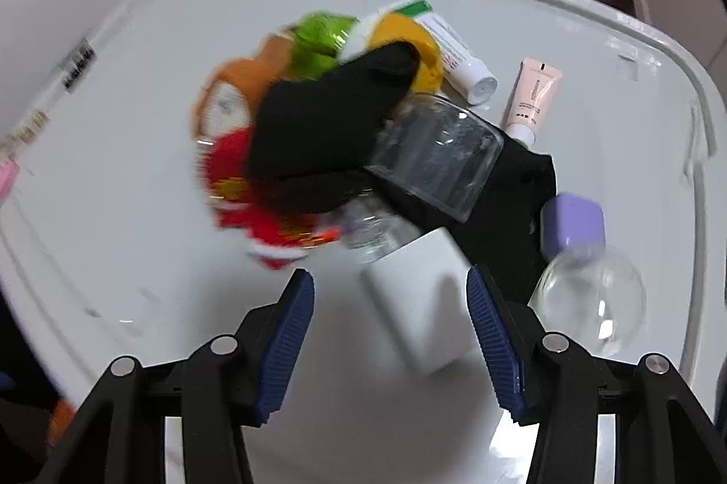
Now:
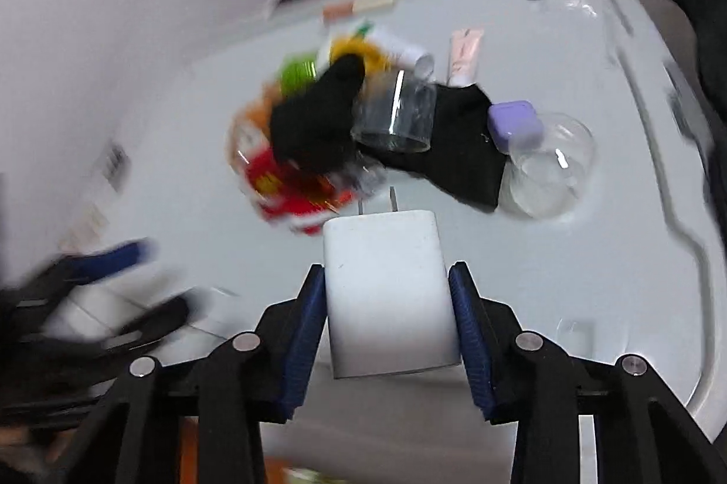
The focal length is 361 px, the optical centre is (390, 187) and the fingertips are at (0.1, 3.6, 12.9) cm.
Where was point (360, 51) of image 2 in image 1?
[412, 43]
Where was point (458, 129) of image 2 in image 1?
[502, 197]
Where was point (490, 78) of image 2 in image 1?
[553, 140]
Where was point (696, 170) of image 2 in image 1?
[725, 342]
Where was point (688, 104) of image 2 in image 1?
out of view
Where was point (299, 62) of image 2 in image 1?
[326, 22]
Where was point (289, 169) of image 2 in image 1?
[265, 177]
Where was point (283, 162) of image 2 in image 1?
[260, 165]
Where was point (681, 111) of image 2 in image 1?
out of view
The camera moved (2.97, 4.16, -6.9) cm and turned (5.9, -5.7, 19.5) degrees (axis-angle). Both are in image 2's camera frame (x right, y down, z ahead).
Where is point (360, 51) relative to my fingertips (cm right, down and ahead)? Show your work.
Same point in image 1: (412, 43)
Lens distortion: small
Without the rotation = (412, 43) rotated by (-5.9, 5.7, -19.5) degrees = (404, 78)
Parallax in x = 404 - 360 = 44 px
Pixels from centre = 404 - 390 = 14 px
Depth = (focal length * move right - pixels from centre * move ahead) / parallax = (361 * 2.97 - 14 * (-6.9)) / 44 = (1072.17 - (-96.6)) / 44 = 1168.77 / 44 = 26.6 cm
Right of the camera: about -2.4 cm
Down from the camera: about -10.6 cm
From the fingertips = (right, down, depth) - fingertips = (-2.4, -10.6, 26.6) - (0.1, 3.6, 12.9) = (-2.5, -14.2, 13.7) cm
Between the fingers? no
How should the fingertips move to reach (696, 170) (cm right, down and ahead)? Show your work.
Same point in image 1: (725, 342)
Lens distortion: too large to triangulate
Depth by eye: about 16.4 cm
Right of the camera: about 19.0 cm
Down from the camera: about -1.1 cm
From the fingertips = (right, down, depth) - fingertips = (19.0, -1.1, 16.4) - (0.1, 3.6, 12.9) = (18.9, -4.7, 3.5) cm
Between the fingers? no
